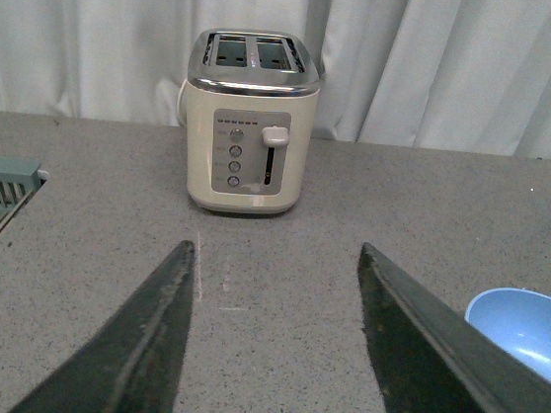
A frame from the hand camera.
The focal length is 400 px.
| tool tip to the blue bowl located at [512, 316] | 38.5cm |
